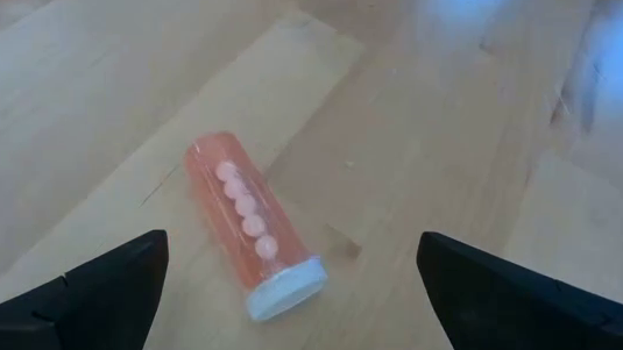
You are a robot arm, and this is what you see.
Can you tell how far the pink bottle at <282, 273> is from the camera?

0.122 meters.

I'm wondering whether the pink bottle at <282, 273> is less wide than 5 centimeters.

Yes.

